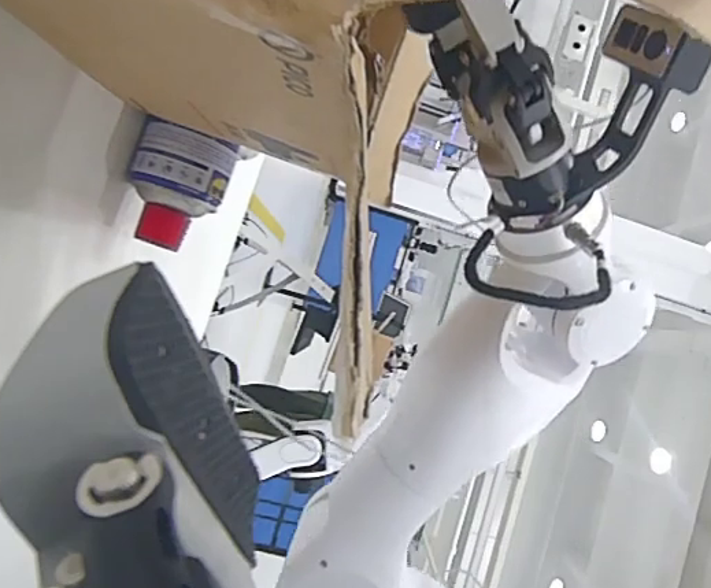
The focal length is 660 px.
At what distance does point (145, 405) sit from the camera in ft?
0.311

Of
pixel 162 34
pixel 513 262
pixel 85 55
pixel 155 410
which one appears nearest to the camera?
pixel 155 410

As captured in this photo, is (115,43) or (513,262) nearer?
(115,43)

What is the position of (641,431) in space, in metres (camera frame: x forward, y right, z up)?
(5.924, 2.732, -1.338)

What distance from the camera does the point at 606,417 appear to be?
6193 millimetres

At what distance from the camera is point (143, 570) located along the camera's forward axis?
77mm

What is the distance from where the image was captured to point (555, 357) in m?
0.488

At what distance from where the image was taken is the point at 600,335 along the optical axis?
0.450m

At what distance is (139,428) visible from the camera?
0.091 metres

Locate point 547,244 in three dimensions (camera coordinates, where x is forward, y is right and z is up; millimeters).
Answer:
(424, 127, 33)

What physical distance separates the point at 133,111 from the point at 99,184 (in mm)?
56

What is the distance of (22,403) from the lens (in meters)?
0.093

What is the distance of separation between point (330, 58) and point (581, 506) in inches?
269.40

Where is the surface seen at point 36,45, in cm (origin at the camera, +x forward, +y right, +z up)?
(34.2, -15.0, 11.8)

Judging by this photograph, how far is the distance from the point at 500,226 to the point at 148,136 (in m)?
0.259

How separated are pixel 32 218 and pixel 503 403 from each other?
1.095ft

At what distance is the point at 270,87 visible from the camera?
0.264 meters

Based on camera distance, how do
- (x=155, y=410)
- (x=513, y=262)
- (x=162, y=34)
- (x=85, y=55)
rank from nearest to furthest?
(x=155, y=410)
(x=162, y=34)
(x=85, y=55)
(x=513, y=262)

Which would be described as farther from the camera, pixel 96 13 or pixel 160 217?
pixel 160 217

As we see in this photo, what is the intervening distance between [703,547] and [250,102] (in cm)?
638.9

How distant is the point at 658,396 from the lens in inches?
230.62

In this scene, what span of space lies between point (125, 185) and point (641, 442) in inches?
248.05

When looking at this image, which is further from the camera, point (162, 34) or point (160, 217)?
point (160, 217)
